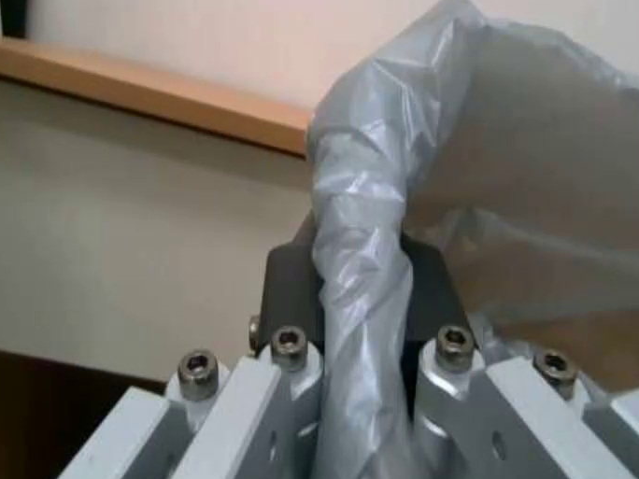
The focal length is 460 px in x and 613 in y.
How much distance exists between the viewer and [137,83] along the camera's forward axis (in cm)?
28.3

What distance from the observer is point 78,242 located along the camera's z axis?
31.1 centimetres

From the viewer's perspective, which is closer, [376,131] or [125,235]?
[376,131]

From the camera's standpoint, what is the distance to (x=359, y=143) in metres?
0.121

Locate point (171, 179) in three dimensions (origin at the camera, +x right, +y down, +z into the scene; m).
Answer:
(-0.101, -0.031, 0.310)

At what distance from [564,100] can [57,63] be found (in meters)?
0.275

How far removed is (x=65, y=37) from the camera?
579mm

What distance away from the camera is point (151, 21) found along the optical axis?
58.9 cm

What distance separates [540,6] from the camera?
64.6 centimetres

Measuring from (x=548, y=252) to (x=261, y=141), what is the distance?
0.179 m

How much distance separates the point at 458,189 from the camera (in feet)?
0.561

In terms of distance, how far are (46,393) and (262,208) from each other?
0.350m

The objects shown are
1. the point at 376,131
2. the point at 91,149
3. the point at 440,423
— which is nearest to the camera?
the point at 440,423

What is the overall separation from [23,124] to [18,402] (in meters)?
0.250

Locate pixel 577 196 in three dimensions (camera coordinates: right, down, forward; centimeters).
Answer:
(9.2, -1.2, 16.6)

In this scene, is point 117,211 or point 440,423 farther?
point 117,211

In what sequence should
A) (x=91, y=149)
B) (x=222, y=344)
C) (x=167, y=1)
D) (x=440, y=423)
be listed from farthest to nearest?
(x=167, y=1) → (x=222, y=344) → (x=91, y=149) → (x=440, y=423)

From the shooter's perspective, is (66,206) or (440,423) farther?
(66,206)

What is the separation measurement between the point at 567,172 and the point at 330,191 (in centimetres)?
9.3

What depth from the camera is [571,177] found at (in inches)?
6.37

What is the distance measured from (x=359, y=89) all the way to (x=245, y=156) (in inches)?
7.69

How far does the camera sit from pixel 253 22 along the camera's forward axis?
0.605 metres

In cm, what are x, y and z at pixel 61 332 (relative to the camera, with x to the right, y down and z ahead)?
(-18.5, 5.0, 32.2)
